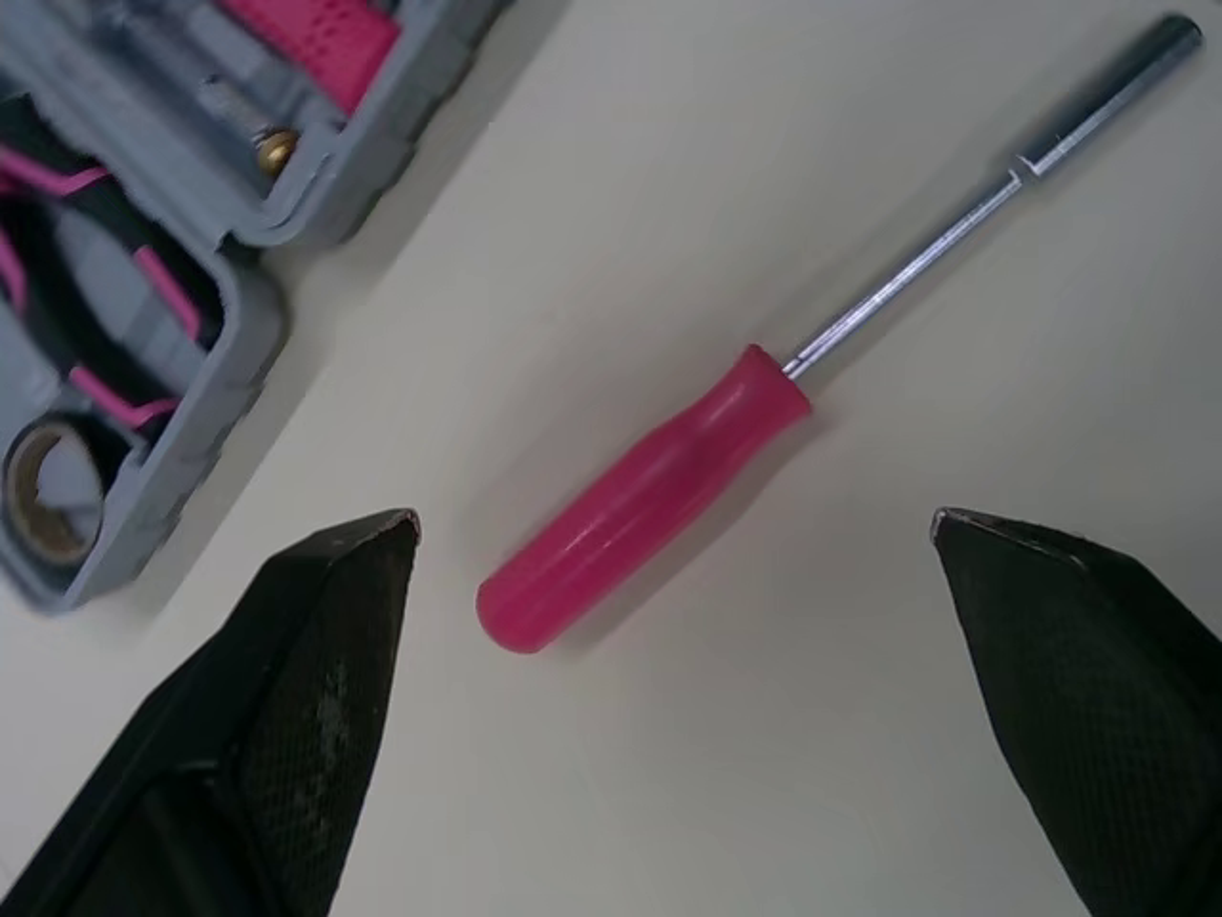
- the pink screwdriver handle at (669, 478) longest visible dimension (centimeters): 9
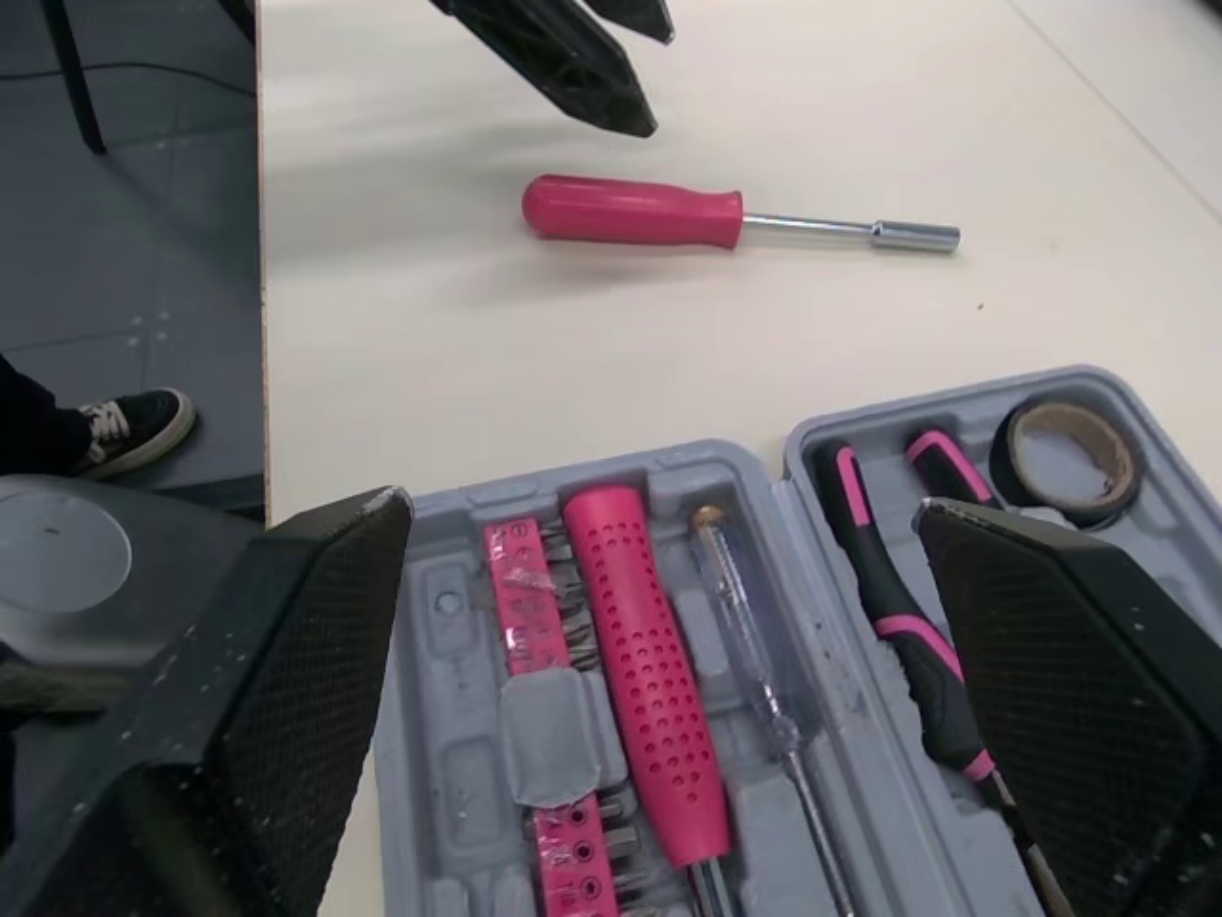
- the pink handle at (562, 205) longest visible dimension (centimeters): 9
